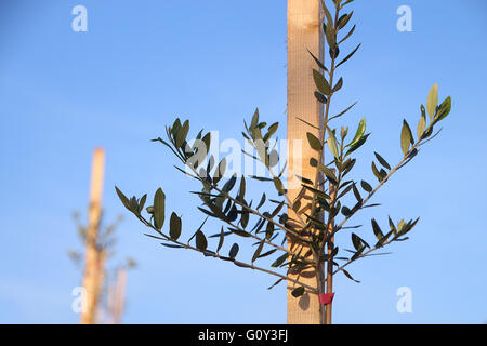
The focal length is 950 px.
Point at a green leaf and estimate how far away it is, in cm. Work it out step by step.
Pixel: (159, 209)
Edge pixels: (158, 228), (159, 188)
Size in pixels = sqrt((159 - 158)^2 + (228 - 188)^2) = 40 px
Actual size: about 4.8 cm
Depth = focal length * actual size / size in pixels = 950 * 4.8 / 40 = 114.0 cm
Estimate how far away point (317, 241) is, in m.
1.155
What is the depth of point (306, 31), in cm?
122.8
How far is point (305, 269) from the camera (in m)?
1.172
